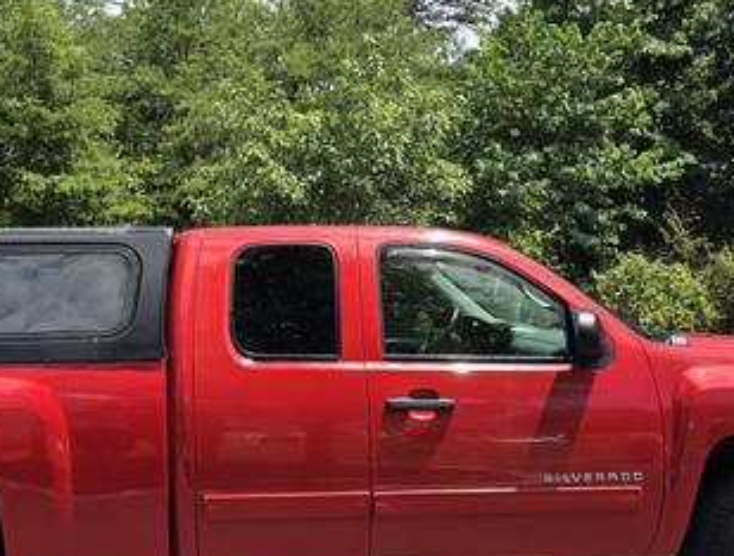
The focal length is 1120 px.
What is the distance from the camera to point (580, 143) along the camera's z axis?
17.3 meters

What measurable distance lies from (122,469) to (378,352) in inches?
46.5

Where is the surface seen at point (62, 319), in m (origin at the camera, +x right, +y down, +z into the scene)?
(-1.29, 0.18, 4.64)

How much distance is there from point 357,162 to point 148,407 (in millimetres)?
10110

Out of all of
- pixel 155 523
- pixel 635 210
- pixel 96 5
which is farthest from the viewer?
pixel 96 5

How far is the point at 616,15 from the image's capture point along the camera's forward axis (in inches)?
739

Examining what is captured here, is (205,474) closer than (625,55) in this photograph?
Yes

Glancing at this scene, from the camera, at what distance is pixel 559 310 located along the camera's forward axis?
5.04 meters

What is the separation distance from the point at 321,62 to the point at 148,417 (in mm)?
14793

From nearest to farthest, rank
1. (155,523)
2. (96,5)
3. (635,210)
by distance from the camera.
(155,523)
(635,210)
(96,5)

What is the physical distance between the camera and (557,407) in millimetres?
4888

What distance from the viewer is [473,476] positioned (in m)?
4.81

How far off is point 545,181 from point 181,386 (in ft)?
41.7

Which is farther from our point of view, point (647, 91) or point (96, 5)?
point (96, 5)

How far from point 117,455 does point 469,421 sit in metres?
1.48

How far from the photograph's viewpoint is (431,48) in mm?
21445

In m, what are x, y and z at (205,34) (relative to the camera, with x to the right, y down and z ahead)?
(-3.18, -4.80, 21.74)

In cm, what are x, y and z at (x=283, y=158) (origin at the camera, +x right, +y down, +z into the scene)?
(-109, -158, 1463)

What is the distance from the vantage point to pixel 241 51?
68.0 feet

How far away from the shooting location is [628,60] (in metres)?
19.0

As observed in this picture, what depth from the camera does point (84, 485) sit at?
4.49 meters

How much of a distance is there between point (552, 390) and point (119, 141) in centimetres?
1838

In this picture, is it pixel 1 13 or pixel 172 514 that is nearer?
pixel 172 514
